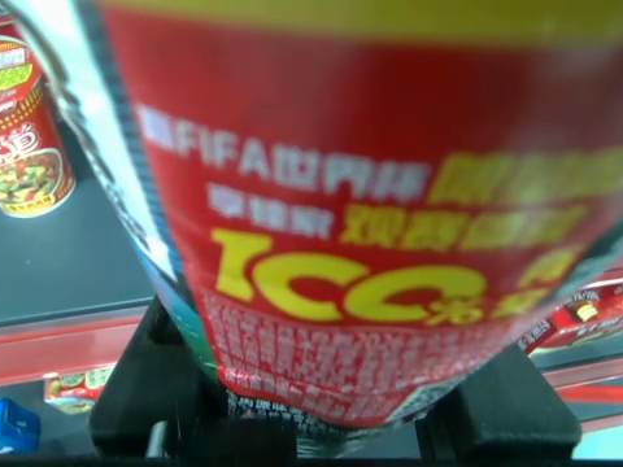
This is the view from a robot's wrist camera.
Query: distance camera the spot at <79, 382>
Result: The camera is 55.2 centimetres from the spot at <79, 382>.
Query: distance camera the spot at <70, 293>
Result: The camera is 28.8 centimetres from the spot at <70, 293>.
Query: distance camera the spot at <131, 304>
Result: The camera is 28.8 centimetres from the spot at <131, 304>.
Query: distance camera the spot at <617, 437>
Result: The camera is 109.4 centimetres from the spot at <617, 437>.
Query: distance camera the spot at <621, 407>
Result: The camera is 107.7 centimetres from the spot at <621, 407>.
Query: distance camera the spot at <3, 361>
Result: The camera is 27.6 centimetres from the spot at <3, 361>.
